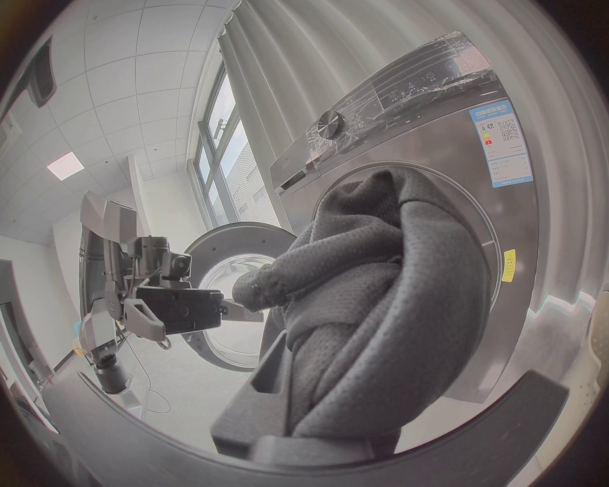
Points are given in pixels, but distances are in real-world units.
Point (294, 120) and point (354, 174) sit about 0.761 m from each other.
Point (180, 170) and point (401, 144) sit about 4.564 m from each other.
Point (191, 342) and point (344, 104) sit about 0.673 m from each other.
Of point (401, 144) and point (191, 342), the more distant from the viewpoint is point (191, 342).
